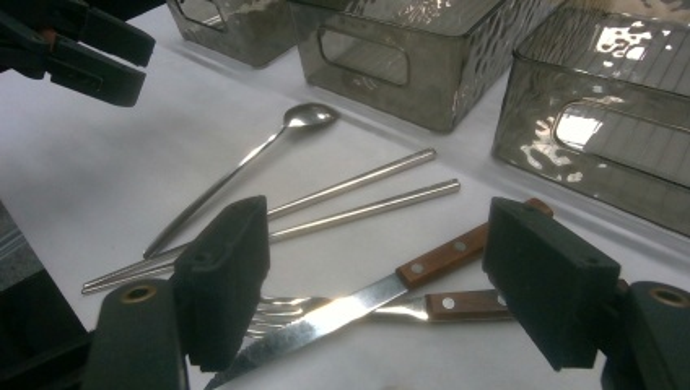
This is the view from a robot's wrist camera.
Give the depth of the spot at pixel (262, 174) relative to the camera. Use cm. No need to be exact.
26 cm
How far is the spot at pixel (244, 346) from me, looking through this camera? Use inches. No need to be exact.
7 in
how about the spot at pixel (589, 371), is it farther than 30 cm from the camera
no
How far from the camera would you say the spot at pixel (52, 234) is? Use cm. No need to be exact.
24 cm
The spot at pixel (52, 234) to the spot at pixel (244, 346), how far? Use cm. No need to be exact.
17 cm
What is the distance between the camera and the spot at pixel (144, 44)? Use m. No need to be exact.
0.25 m
